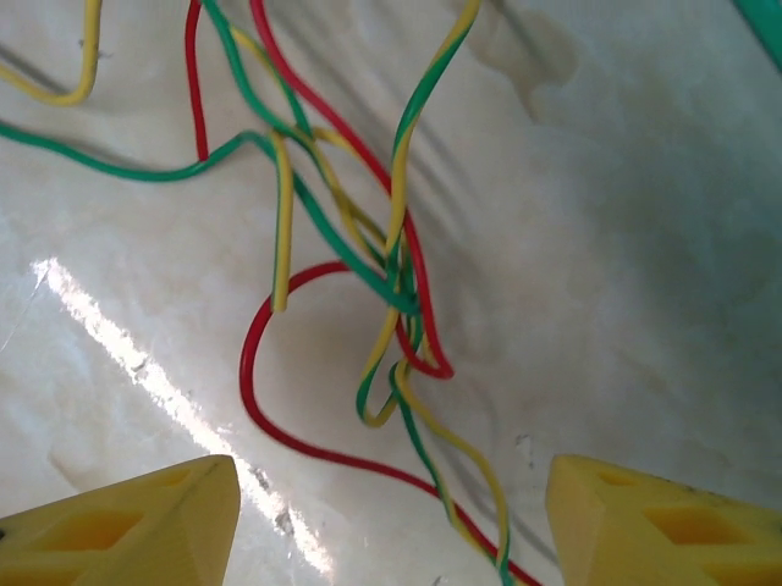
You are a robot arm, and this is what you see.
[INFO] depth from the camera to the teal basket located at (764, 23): 15.2 centimeters
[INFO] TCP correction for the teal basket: Right 11.9 centimeters / up 8.5 centimeters
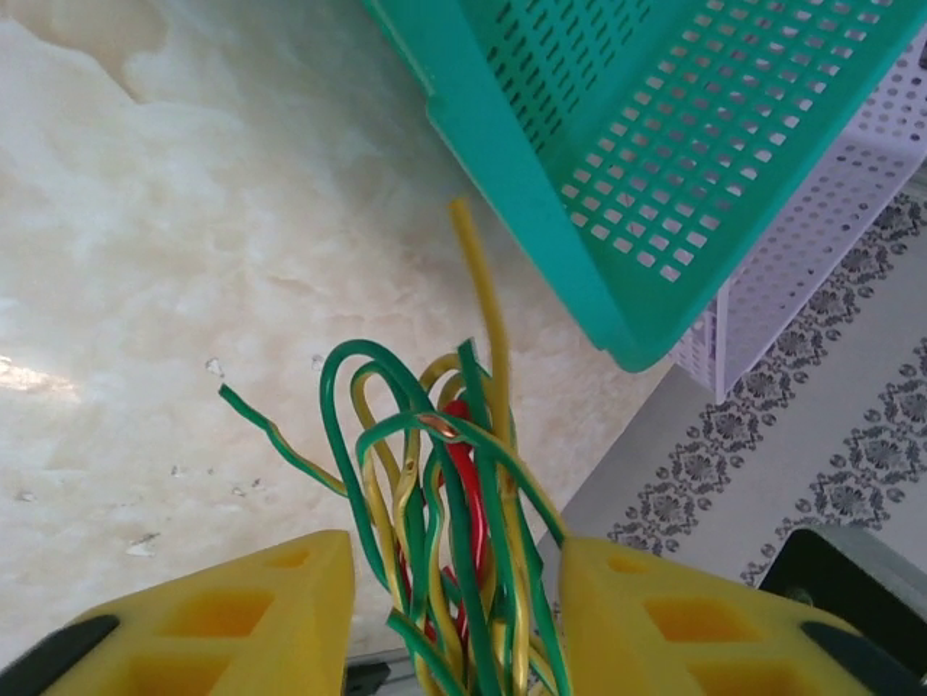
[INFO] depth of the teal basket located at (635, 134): 29.7 centimeters
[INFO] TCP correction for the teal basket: Right 9.2 centimeters / up 4.4 centimeters
